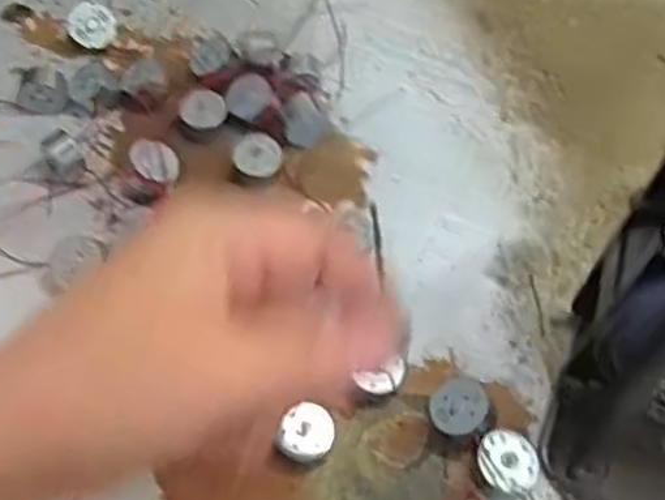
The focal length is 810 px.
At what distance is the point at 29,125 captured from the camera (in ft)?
1.315

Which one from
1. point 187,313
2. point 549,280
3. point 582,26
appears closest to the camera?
point 187,313

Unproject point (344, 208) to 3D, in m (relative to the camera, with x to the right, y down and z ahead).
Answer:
(0.006, -0.020, 0.381)

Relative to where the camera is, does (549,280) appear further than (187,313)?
Yes

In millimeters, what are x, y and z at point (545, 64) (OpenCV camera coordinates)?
(115, -100, 440)

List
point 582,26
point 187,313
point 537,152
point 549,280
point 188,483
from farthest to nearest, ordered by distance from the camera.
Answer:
point 582,26 → point 537,152 → point 549,280 → point 188,483 → point 187,313

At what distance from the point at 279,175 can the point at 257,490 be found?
0.146m

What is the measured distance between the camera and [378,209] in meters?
0.387

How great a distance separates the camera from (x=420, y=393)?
0.340 meters

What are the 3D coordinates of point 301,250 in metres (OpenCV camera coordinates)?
(-0.009, 0.000, 0.235)

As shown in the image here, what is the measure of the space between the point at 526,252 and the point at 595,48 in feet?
0.462

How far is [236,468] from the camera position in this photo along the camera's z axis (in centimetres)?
32.1

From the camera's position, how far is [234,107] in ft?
1.316

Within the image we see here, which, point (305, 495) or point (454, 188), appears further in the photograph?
point (454, 188)

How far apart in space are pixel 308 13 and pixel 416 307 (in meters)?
0.185

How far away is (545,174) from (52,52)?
10.55 inches

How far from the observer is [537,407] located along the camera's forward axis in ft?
1.120

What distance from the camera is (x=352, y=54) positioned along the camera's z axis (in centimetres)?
43.2

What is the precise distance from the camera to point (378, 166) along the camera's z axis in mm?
400

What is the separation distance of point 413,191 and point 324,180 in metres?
0.044

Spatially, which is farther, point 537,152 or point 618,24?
point 618,24

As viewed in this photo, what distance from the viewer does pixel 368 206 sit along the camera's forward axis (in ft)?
1.270

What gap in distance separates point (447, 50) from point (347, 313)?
0.831ft
